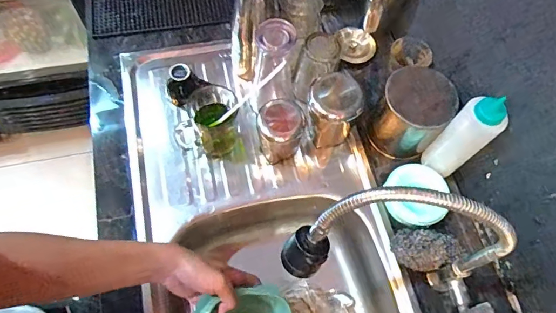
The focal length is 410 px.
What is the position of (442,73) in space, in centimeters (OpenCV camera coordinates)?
(27.9, -14.0, 69.2)

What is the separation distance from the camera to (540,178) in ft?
1.767

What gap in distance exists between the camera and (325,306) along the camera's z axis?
2.347 feet

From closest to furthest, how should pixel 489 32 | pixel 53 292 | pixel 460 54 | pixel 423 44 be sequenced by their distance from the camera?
pixel 53 292 < pixel 489 32 < pixel 460 54 < pixel 423 44

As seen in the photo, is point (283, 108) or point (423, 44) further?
point (423, 44)

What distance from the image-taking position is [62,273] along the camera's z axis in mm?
454

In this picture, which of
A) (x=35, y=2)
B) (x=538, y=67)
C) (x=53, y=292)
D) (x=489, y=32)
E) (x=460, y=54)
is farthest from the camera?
(x=35, y=2)

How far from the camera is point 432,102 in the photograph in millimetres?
624

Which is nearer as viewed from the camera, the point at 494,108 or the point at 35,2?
the point at 494,108

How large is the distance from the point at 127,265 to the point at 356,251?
40.1 cm

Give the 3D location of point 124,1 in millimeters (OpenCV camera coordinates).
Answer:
(-326, -331, 872)

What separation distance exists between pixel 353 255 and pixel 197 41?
0.506 meters

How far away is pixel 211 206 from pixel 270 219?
13.0 centimetres

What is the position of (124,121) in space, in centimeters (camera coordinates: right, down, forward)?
(-29.1, -6.7, 77.9)

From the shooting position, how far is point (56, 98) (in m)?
1.412

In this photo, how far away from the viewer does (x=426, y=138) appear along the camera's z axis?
2.231 ft

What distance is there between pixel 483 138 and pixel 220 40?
504 millimetres

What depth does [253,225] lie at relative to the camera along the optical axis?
741 mm

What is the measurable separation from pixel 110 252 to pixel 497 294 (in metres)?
0.565

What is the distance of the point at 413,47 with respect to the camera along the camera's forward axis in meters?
0.768

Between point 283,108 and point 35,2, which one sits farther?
point 35,2

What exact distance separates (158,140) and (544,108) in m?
0.628

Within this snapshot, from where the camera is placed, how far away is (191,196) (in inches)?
26.23
